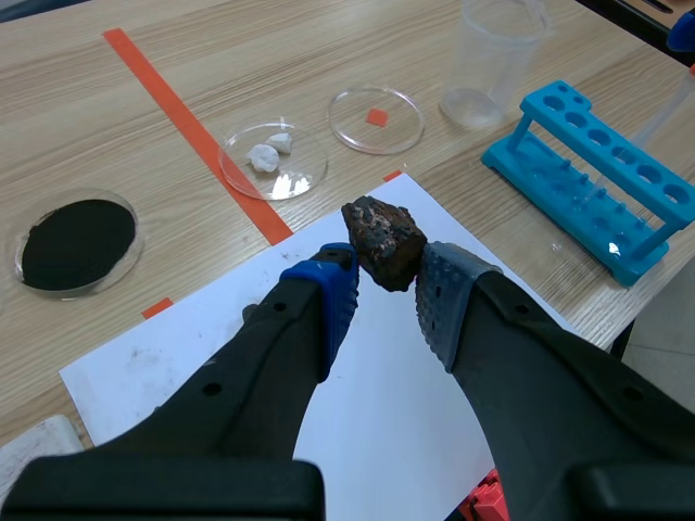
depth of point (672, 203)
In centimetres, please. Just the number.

28

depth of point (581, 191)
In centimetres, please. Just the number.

36

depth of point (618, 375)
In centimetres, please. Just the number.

8

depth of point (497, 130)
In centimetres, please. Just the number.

42

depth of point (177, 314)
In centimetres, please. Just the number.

28

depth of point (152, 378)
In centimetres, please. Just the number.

26

